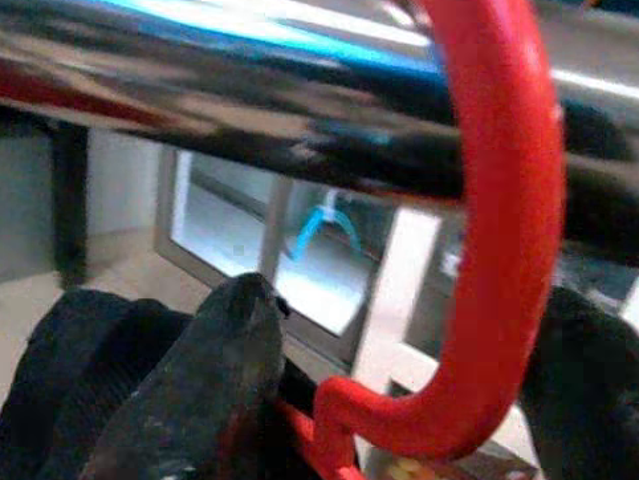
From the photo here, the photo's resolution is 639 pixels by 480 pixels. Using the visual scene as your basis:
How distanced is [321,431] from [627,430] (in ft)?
0.143

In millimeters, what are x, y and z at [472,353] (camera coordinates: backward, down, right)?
(-57, 12, 17)

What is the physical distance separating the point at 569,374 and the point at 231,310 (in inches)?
1.95

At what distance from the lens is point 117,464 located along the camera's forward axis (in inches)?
2.31

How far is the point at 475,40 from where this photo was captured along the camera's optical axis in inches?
2.10

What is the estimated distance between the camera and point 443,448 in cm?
6.3

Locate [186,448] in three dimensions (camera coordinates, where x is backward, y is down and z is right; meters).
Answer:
(-0.059, 0.023, -0.015)

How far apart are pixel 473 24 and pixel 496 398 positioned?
39 millimetres

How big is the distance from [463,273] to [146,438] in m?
0.040

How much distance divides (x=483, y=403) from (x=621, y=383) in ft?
0.064

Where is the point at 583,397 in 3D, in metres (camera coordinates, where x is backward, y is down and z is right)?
(-0.066, 0.020, 0.034)

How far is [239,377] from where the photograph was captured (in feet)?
0.230

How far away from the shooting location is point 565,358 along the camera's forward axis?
71 mm

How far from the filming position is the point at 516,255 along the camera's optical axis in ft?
0.177

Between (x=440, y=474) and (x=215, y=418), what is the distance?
965 mm

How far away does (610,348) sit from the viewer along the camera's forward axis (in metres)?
0.069

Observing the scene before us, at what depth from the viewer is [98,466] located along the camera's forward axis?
0.059 m

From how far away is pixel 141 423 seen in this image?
62mm
